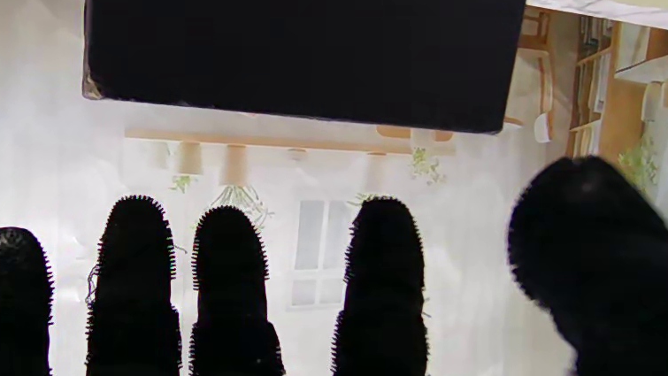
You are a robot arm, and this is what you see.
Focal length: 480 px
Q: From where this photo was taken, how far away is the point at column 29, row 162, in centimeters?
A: Around 45.6 centimeters
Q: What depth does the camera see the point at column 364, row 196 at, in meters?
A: Around 0.689 meters
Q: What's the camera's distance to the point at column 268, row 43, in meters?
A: Around 0.142 meters
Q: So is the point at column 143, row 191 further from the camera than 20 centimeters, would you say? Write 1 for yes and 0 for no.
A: 1
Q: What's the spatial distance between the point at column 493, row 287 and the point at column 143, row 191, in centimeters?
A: Around 59.6 centimeters
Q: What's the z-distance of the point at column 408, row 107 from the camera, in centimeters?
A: Around 17.2 centimeters
